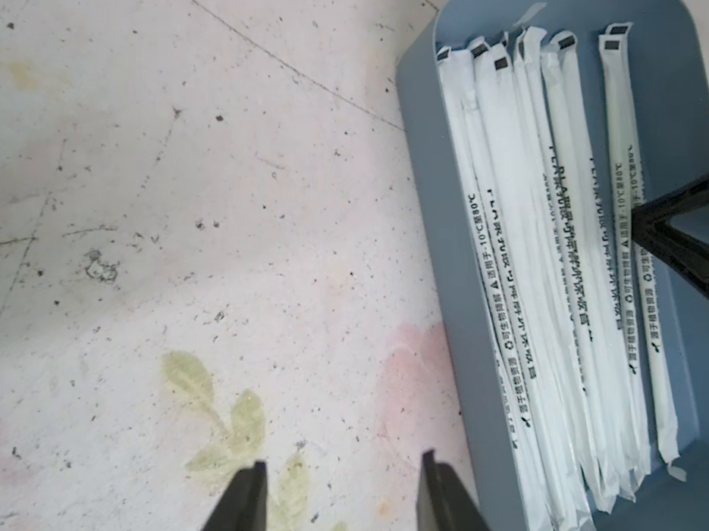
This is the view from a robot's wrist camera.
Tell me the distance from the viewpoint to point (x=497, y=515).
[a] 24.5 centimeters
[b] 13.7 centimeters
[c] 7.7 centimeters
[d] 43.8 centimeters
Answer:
[a] 24.5 centimeters
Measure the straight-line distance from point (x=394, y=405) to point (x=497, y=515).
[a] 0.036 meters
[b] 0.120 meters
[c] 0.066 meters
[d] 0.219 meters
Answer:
[c] 0.066 meters
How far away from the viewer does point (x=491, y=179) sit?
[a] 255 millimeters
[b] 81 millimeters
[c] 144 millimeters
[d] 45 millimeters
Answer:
[a] 255 millimeters
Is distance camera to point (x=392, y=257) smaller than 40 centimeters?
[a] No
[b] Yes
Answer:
[b] Yes
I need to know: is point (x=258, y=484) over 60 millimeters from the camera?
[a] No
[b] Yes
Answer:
[b] Yes
